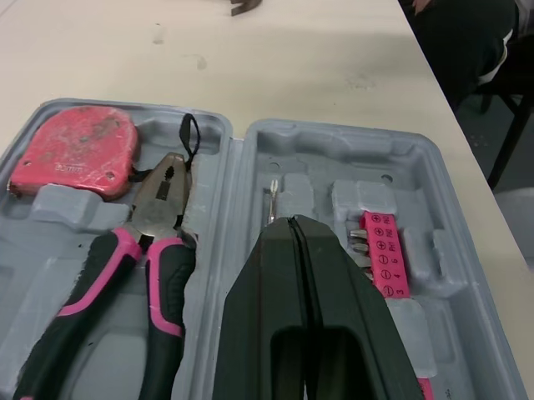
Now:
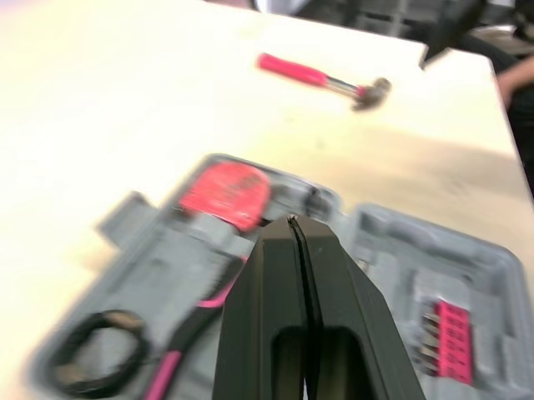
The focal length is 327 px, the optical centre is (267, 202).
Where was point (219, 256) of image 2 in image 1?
[87, 236]
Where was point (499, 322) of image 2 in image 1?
[426, 217]
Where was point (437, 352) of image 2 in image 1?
[370, 271]
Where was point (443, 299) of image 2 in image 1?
[366, 210]
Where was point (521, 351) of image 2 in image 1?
[451, 241]
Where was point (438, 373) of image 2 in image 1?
hidden
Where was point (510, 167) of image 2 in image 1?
[411, 48]
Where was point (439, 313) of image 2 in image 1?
[365, 227]
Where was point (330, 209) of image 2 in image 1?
[220, 137]
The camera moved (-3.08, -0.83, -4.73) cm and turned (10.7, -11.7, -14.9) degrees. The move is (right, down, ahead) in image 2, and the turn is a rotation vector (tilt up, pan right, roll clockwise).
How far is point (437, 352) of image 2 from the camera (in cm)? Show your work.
In image 1: (370, 271)
Lens distortion: small
Without the rotation = (370, 271) rotated by (-10.7, 11.7, 14.9) degrees = (425, 386)
Shift in y = 386 - 352 = 34 px
Pixels from centre = 386 - 202 = 184 px
Depth = (focal length * move down - pixels from centre * move ahead) / shift = (327 * (-0.83) - 184 * (-4.73)) / 34 = (-271.41 - (-870.32)) / 34 = 598.91 / 34 = 17.6 cm
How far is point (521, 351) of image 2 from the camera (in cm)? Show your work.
In image 1: (451, 241)
Lens distortion: small
Without the rotation = (451, 241) rotated by (-10.7, 11.7, 14.9) degrees = (537, 384)
Shift in y = 384 - 351 = 33 px
Pixels from centre = 384 - 202 = 182 px
Depth = (focal length * move down - pixels from centre * move ahead) / shift = (327 * (-0.83) - 182 * (-4.73)) / 33 = (-271.41 - (-860.86)) / 33 = 589.45 / 33 = 17.9 cm
